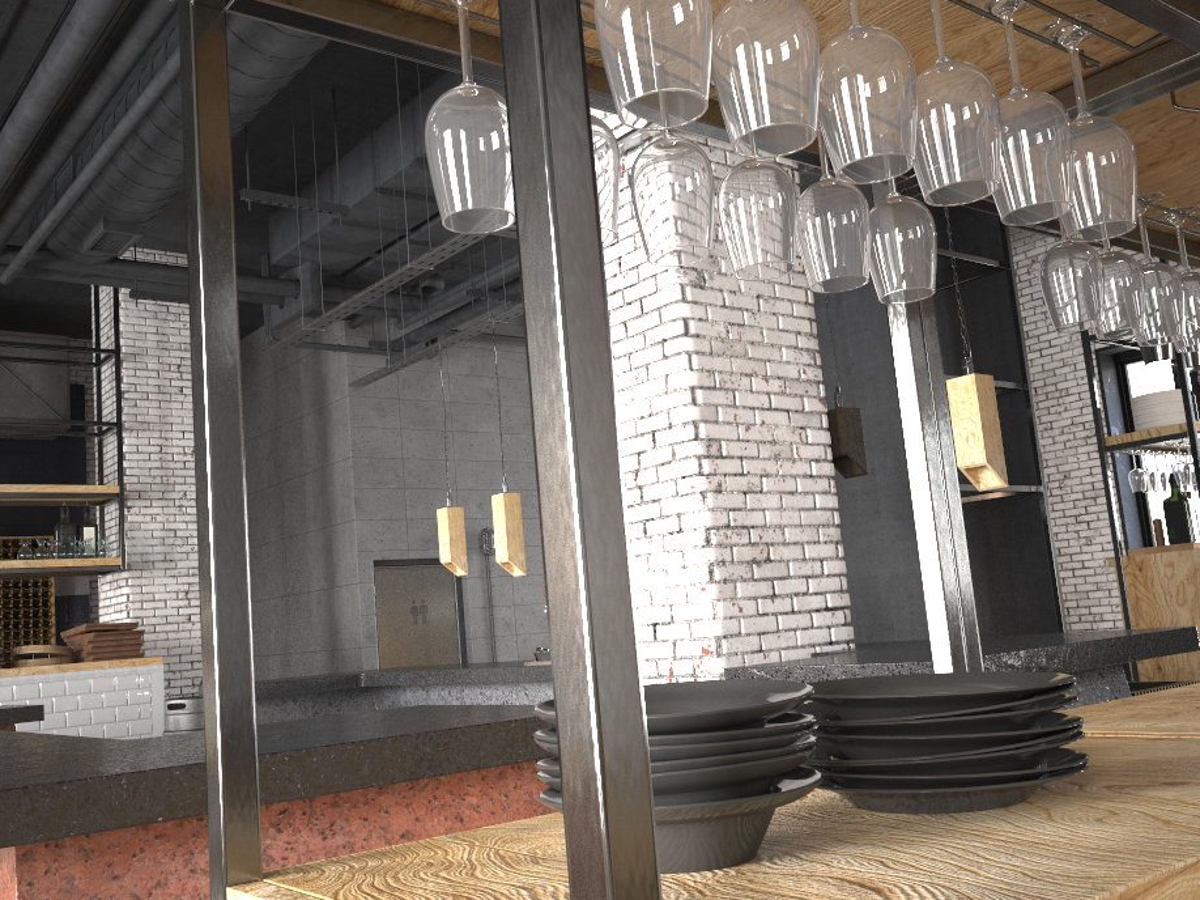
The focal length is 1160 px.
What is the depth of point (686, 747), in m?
1.019
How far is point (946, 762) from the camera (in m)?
1.224
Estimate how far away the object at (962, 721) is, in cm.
125.3
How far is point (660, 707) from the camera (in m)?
1.022
